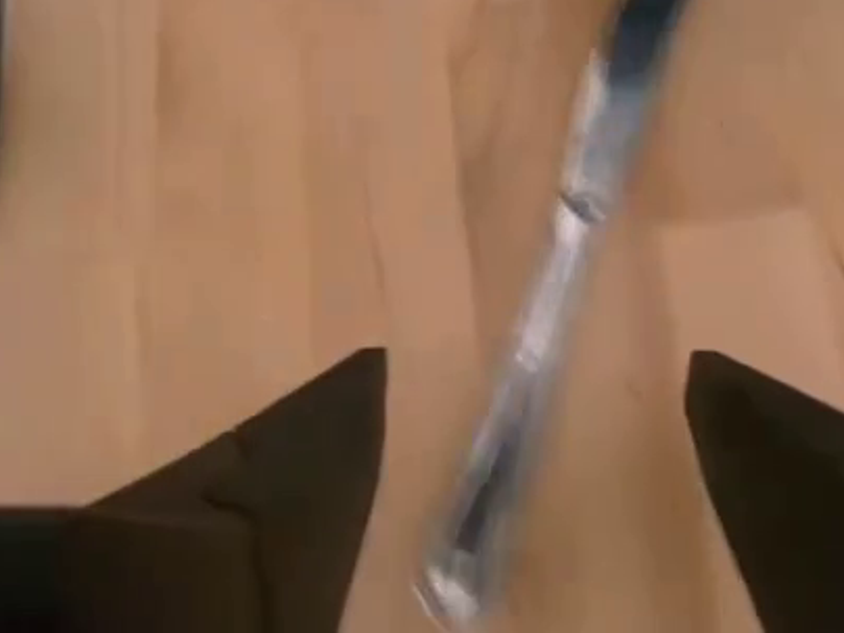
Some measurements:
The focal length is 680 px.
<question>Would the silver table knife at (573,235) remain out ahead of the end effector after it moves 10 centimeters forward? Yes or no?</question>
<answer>No</answer>
